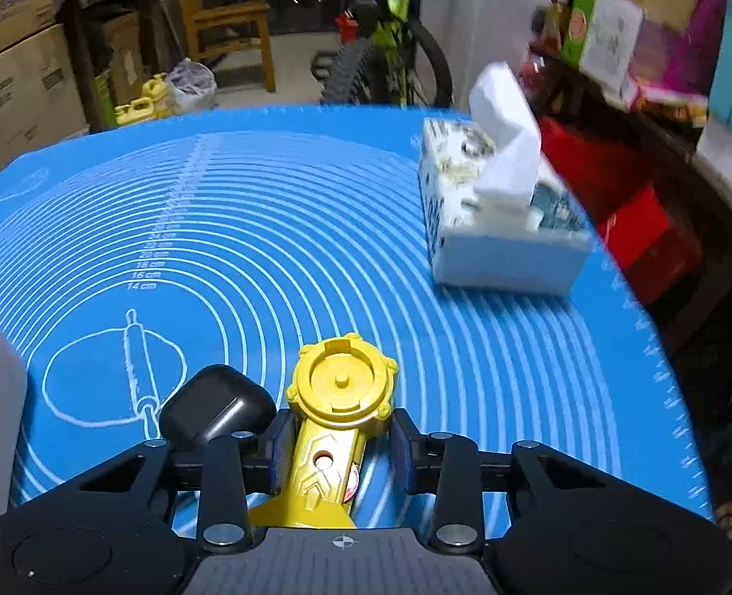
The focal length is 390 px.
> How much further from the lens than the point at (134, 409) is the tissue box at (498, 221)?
3.1 centimetres more distance.
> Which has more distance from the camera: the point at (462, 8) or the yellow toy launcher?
The point at (462, 8) is further.
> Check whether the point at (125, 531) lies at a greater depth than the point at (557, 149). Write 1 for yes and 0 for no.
0
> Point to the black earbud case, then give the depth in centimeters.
(219, 409), 13.3 centimetres
